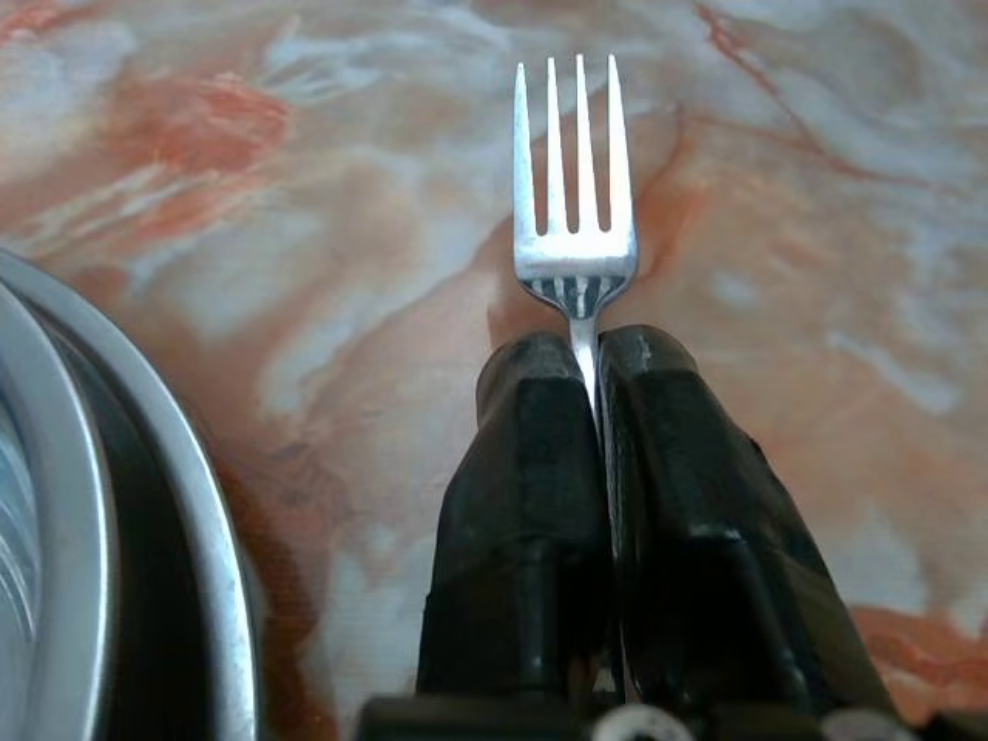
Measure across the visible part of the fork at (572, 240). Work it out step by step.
True size ~ 2.6 cm
Edges: (514, 240), (636, 240)
Size in pixels = 636 - 514 = 122 px
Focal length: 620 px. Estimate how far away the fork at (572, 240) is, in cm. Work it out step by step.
Depth = focal length * true size / size in pixels = 620 * 2.6 / 122 = 13.2 cm
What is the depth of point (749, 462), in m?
0.07
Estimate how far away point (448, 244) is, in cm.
15.5
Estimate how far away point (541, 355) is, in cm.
9.3
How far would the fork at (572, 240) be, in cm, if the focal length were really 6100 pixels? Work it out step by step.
Depth = focal length * true size / size in pixels = 6100 * 2.6 / 122 = 130.0 cm
